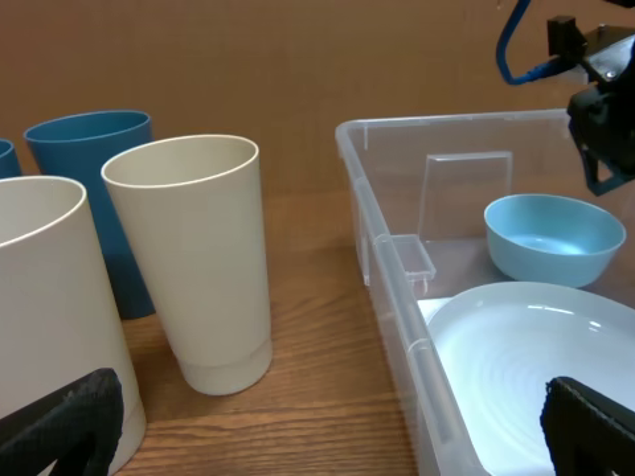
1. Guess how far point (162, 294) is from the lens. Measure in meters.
0.264 m
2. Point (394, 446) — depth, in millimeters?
266 mm
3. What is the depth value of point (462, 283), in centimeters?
40.7 cm
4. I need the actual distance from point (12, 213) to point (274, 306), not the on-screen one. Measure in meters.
0.216 m
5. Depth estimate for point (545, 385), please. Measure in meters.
0.275 m
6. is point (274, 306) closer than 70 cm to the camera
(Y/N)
Y
